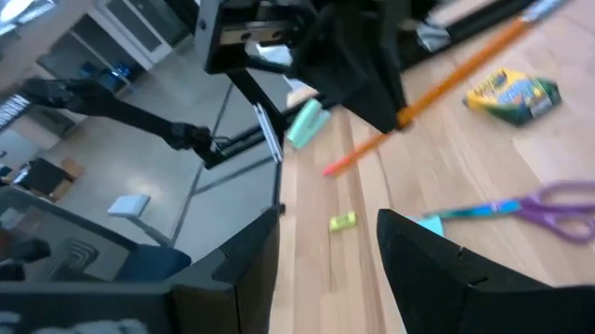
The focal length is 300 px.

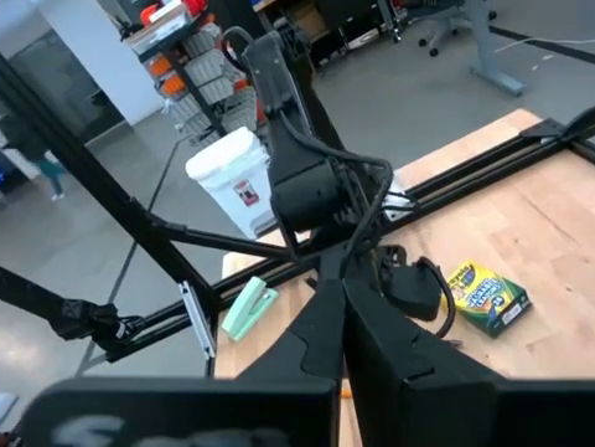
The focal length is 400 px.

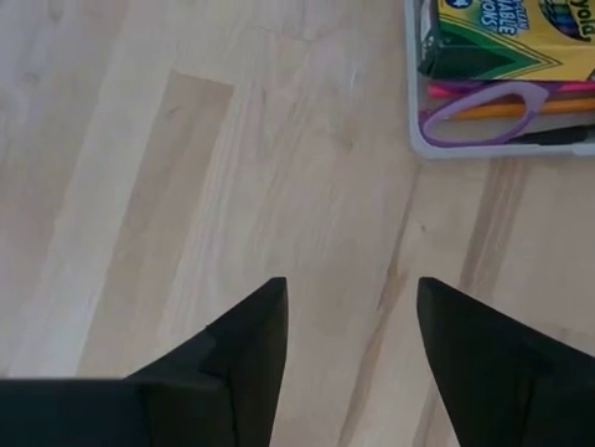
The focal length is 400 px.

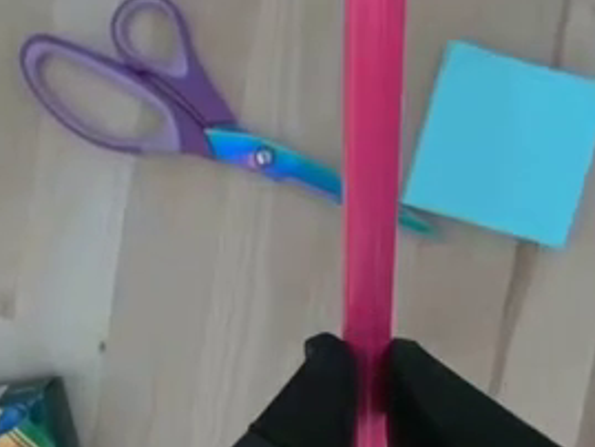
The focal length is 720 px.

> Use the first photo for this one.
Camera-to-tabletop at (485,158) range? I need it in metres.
Roughly 0.4 metres from the viewpoint.
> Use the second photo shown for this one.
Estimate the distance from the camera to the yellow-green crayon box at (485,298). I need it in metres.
Depth: 0.5 metres.
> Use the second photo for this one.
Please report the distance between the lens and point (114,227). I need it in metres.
It's roughly 3.9 metres from the lens.
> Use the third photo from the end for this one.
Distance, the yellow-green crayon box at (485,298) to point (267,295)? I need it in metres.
approx 0.4 metres
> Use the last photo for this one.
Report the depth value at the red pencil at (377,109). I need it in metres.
0.1 metres.
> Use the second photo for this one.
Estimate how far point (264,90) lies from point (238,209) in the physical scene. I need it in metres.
My estimate is 2.0 metres.
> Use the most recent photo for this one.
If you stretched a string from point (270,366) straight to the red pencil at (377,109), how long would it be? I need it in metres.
Around 0.3 metres.
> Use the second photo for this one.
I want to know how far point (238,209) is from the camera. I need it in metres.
It's 2.4 metres away.
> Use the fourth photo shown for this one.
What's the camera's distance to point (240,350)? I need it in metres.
Roughly 0.3 metres from the viewpoint.
